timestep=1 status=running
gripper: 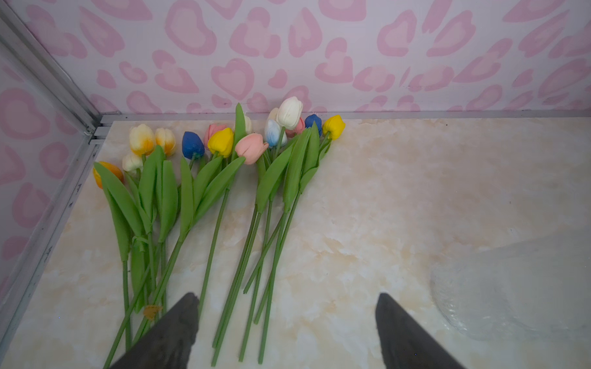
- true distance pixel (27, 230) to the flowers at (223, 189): 317 millimetres
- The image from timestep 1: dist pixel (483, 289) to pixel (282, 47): 378 millimetres
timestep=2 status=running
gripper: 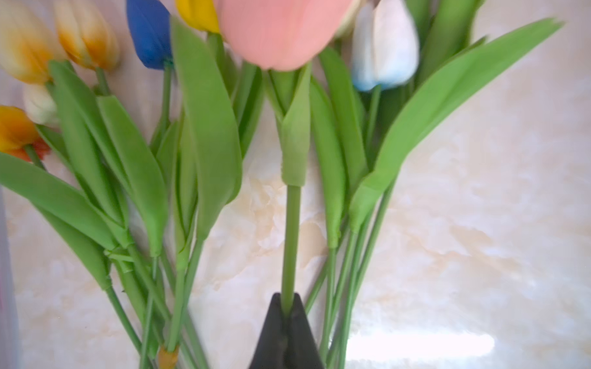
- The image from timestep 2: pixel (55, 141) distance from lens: 147 millimetres
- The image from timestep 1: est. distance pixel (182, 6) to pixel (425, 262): 462 millimetres
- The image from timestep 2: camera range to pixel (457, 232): 159 millimetres
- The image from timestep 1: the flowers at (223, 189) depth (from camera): 300 millimetres
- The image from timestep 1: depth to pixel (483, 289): 223 millimetres
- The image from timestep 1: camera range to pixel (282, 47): 341 millimetres
